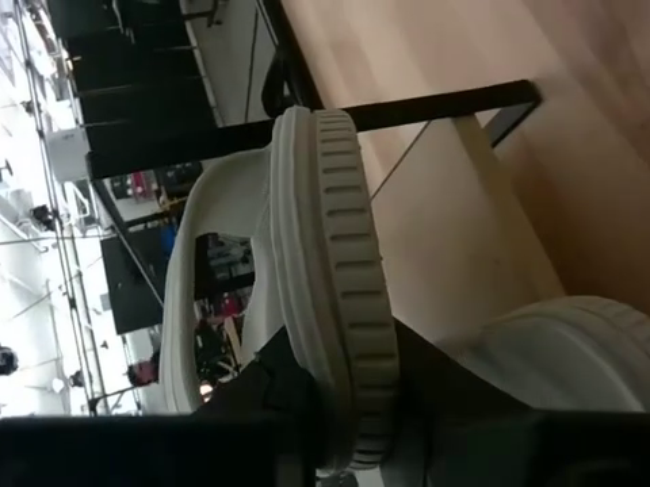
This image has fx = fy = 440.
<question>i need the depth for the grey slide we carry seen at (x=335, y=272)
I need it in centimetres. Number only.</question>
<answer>7.9</answer>
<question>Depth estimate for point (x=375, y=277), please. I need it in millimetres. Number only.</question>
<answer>80</answer>
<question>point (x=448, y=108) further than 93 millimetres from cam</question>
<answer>yes</answer>
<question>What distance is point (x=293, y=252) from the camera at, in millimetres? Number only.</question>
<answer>80</answer>
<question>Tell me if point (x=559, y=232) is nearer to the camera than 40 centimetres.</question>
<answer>yes</answer>
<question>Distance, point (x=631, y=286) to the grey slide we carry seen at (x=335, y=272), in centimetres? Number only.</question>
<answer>14.9</answer>
